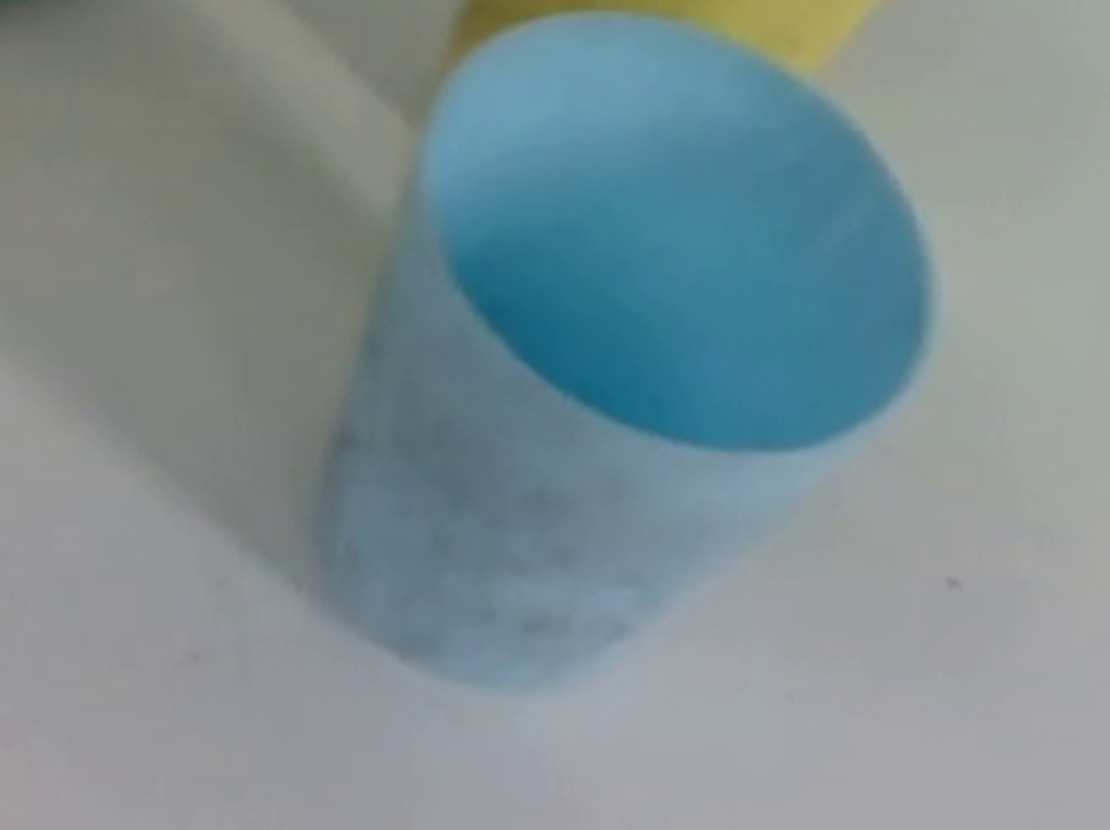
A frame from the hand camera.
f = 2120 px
how long the cup at (653, 302) in real life
In inches, please. Answer in JSON.

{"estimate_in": 4.0}

What does the cup at (653, 302) measure across (inches)? Answer in JSON.

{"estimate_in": 2.6}

